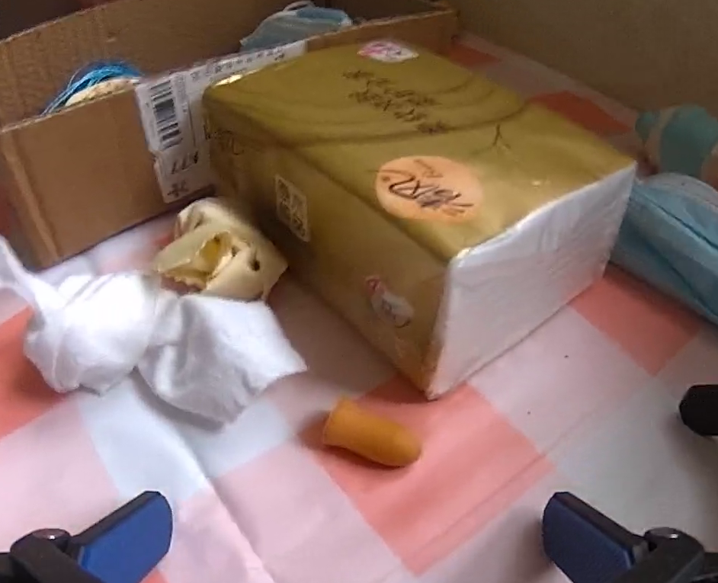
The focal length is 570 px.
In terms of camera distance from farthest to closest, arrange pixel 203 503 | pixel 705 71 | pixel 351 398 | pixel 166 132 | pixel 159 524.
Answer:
pixel 705 71, pixel 166 132, pixel 351 398, pixel 203 503, pixel 159 524

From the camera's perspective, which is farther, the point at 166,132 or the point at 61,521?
the point at 166,132

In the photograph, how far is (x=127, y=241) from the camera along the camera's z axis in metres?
0.23

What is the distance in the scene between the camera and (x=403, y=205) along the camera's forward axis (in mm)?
147

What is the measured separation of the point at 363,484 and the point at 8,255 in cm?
12.5

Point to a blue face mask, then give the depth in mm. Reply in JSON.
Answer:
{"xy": [699, 248], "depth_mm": 192}

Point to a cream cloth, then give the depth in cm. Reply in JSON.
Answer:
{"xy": [219, 251], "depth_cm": 17.2}

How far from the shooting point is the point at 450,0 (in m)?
0.43

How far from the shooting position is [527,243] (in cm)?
15.1

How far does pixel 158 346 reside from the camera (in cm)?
16.7

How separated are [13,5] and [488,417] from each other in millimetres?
1200

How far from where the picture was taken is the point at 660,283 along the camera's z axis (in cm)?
20.8

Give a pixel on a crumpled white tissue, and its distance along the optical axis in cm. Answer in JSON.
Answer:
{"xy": [135, 331], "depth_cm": 16.3}

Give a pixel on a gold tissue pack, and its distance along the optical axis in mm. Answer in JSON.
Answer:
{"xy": [411, 187], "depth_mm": 152}

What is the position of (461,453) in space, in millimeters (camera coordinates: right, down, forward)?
(31, 48, 162)

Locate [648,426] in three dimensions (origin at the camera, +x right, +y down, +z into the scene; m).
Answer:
(0.097, 0.042, 0.168)

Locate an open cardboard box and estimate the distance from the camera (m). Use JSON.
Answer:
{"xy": [89, 156], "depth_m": 0.198}

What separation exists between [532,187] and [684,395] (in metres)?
0.10

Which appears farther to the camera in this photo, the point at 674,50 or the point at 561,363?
the point at 674,50

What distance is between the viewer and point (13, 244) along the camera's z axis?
0.23m

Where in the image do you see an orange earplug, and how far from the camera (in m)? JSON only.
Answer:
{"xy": [373, 434], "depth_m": 0.154}

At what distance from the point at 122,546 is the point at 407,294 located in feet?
0.32

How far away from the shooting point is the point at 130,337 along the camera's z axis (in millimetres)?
163
